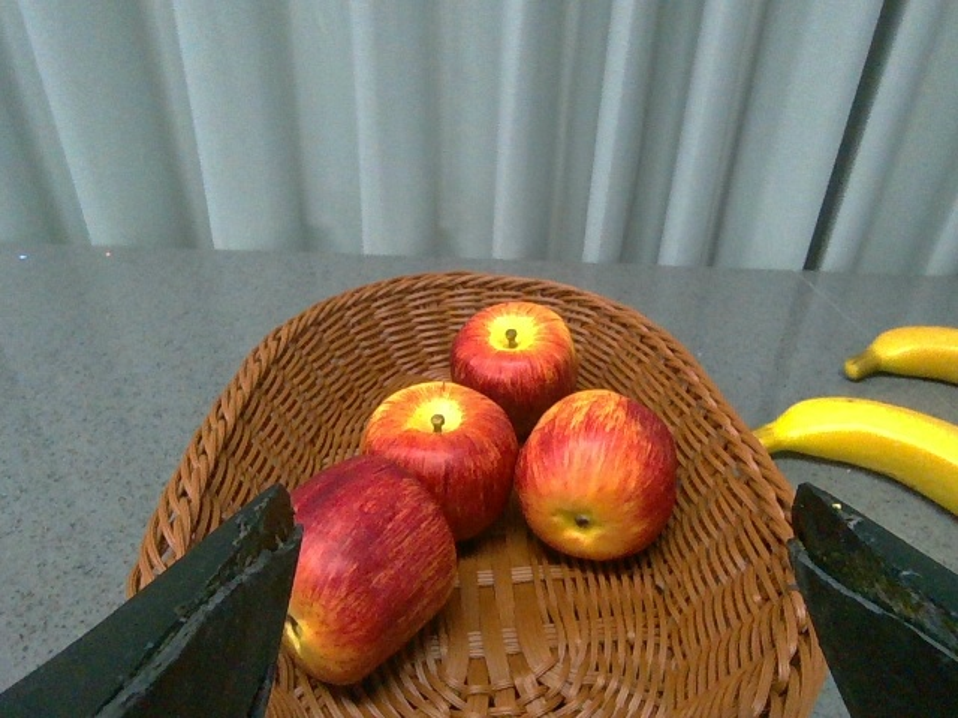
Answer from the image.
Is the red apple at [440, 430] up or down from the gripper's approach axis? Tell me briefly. It's down in the gripper's frame.
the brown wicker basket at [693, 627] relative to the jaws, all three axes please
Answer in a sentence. Along the gripper's own axes, the brown wicker basket is offset from the fingertips by 7.3 centimeters to the right, 12.8 centimeters down and 6.8 centimeters forward.
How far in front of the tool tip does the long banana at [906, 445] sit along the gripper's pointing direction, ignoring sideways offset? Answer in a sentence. The forward offset of the long banana at [906, 445] from the gripper's fingertips along the gripper's axis is 18.2 centimeters.
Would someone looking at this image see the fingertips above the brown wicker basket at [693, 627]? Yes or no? Yes.
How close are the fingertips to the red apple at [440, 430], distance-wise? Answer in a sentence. Right now, the red apple at [440, 430] is 15.6 centimeters from the gripper tips.
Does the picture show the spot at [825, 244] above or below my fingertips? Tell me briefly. The spot at [825, 244] appears above the fingertips in the picture.
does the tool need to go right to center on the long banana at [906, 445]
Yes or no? Yes
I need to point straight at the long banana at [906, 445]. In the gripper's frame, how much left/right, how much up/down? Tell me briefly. Go 22.5 centimeters to the right and 12.9 centimeters down.
